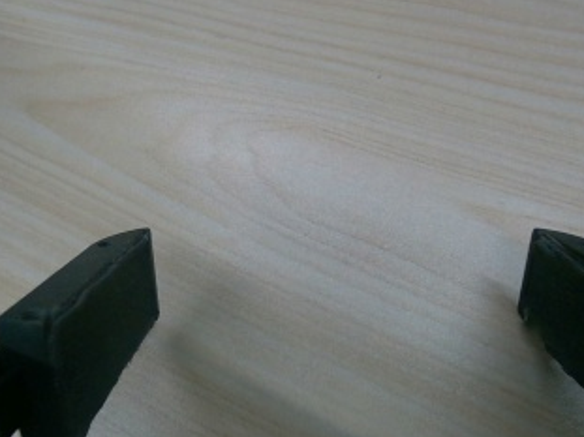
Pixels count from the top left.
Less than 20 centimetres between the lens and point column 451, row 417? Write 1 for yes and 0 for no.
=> 1
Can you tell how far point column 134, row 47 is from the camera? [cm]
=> 16.2 centimetres, roughly.
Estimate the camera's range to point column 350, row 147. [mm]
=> Depth: 127 millimetres.
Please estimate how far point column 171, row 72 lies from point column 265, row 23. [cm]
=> approx 4.2 centimetres
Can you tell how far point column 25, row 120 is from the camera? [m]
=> The camera is 0.148 metres from point column 25, row 120.
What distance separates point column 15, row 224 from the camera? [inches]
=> The depth is 5.0 inches.
